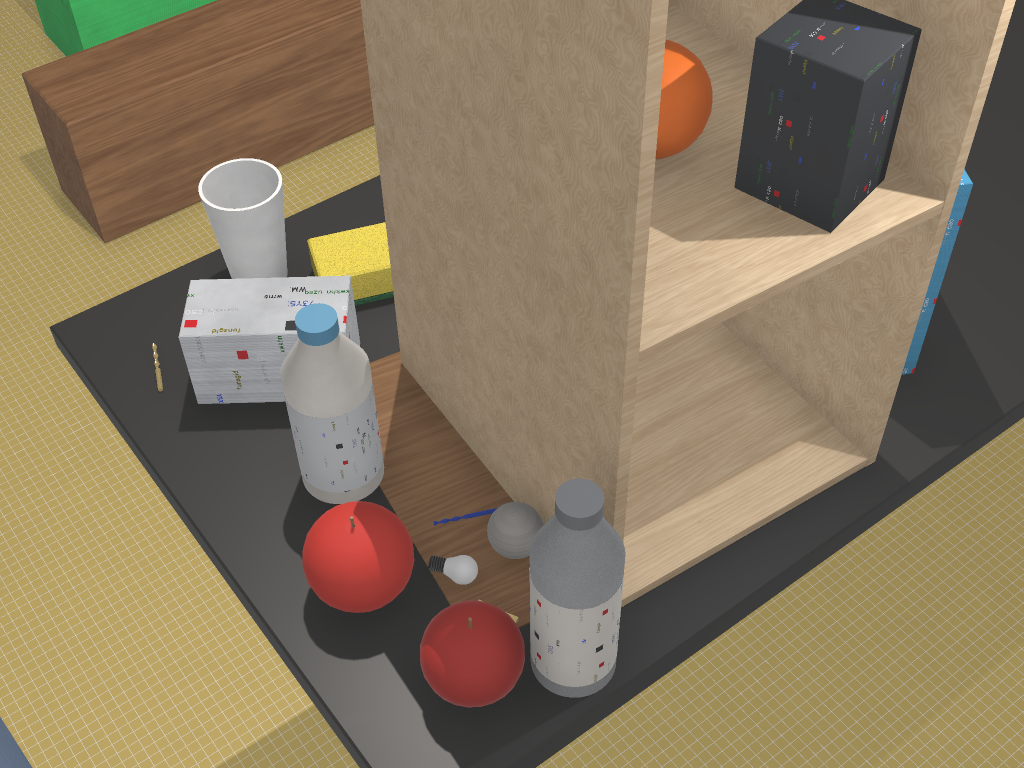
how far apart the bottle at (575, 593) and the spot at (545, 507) around 16.0 centimeters
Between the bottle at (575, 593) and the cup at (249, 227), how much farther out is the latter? around 30.9 centimeters
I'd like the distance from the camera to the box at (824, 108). around 75.9 centimeters
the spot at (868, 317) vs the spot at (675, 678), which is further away the spot at (675, 678)
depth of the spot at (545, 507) around 95.9 centimeters
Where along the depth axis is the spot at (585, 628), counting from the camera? around 83.5 centimeters
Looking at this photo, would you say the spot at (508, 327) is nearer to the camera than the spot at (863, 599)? yes
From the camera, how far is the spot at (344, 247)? around 116.6 centimeters
